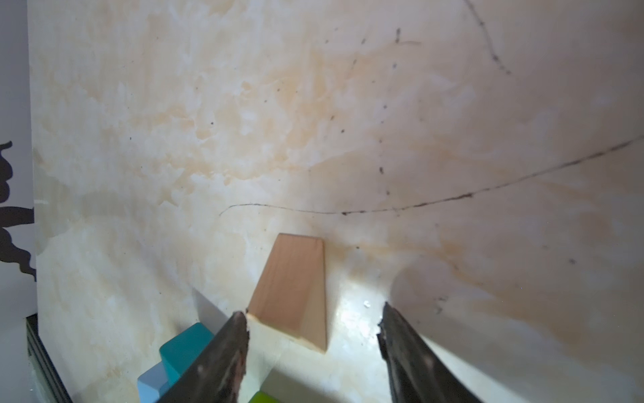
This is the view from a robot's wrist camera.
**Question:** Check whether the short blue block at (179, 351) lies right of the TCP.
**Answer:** Nope

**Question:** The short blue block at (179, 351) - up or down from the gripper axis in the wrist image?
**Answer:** Down

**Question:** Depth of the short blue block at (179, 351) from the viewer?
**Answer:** Around 15 centimeters

